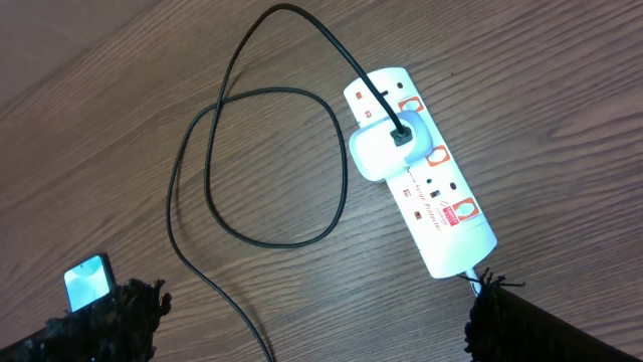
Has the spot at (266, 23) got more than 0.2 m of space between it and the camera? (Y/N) Y.
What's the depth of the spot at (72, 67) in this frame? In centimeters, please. It's roughly 49.1 cm from the lens.
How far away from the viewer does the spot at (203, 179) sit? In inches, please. Somewhere near 15.9 in.
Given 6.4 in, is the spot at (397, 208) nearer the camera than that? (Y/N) N.
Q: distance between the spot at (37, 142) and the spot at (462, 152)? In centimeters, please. That's roughly 60.3 cm.
